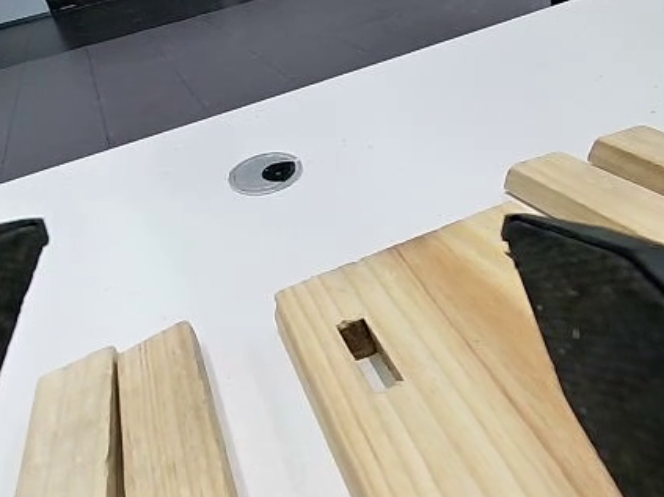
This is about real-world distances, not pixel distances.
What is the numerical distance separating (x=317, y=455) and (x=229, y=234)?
184mm

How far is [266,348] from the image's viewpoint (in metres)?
0.249

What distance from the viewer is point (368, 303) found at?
23.4 centimetres

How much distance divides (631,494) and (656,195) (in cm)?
26.2

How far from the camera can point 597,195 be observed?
0.933ft

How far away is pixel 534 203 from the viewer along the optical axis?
0.311m

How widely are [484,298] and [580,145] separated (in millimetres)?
220

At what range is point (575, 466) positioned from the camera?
0.165m

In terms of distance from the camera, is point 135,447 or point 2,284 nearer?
point 2,284

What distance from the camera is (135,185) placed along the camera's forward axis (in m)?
0.412

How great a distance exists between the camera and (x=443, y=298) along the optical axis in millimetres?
229

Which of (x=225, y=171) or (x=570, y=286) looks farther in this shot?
(x=225, y=171)

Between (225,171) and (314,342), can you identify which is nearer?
(314,342)

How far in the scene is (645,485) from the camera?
0.065m

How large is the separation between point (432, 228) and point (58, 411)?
0.234m

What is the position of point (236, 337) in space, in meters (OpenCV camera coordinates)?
(-0.052, 0.048, 0.258)

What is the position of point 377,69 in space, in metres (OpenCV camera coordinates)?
(0.054, -0.212, 0.553)

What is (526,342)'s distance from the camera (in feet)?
0.669

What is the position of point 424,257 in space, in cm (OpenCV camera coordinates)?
(4.8, 0.5, 25.2)

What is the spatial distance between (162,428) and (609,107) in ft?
1.396

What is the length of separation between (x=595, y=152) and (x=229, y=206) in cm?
26.3

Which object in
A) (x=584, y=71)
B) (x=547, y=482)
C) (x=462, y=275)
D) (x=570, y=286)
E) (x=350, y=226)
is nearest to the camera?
(x=570, y=286)

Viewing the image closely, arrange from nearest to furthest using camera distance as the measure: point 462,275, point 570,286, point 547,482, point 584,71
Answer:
1. point 570,286
2. point 547,482
3. point 462,275
4. point 584,71
